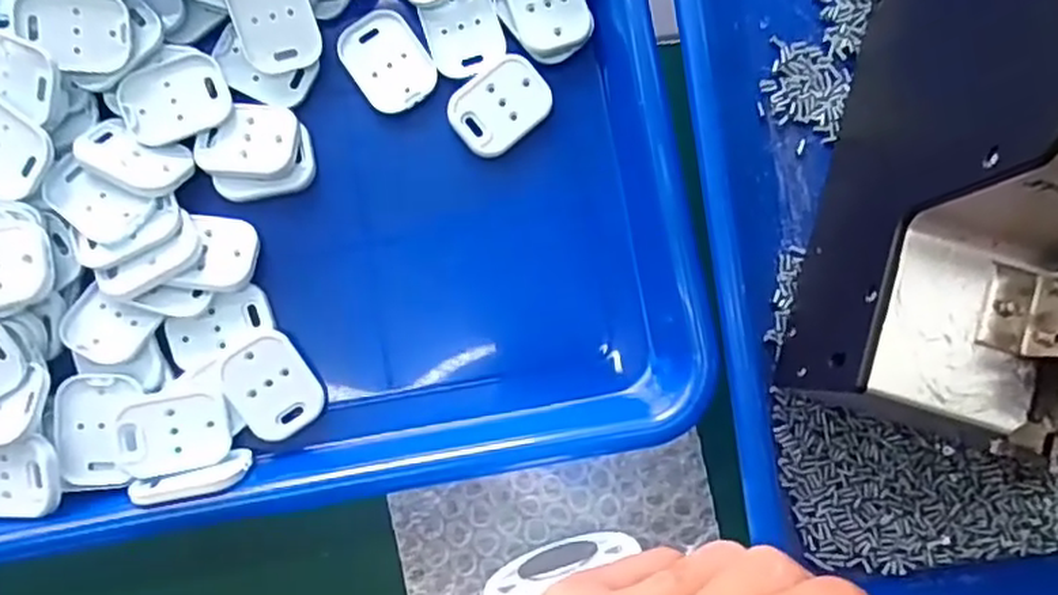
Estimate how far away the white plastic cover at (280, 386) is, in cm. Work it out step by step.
Edges: (240, 341), (303, 429)
Physical span ≈ 4.1 cm
Span in pixels = √((303 - 240)² + (429 - 341)²) = 108 px
Focal length ≈ 780 px
Depth = focal length × physical span / span in pixels = 780 × 4.1 / 108 = 29.6 cm
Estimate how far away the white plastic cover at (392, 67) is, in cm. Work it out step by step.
Edges: (358, 19), (416, 104)
Physical span ≈ 4.1 cm
Span in pixels = √((416 - 358)² + (104 - 19)²) = 103 px
Depth = focal length × physical span / span in pixels = 780 × 4.1 / 103 = 31.0 cm
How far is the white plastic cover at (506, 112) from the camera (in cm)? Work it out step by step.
Edges: (460, 138), (540, 74)
Physical span ≈ 4.1 cm
Span in pixels = √((540 - 460)² + (138 - 74)²) = 102 px
Depth = focal length × physical span / span in pixels = 780 × 4.1 / 102 = 31.4 cm
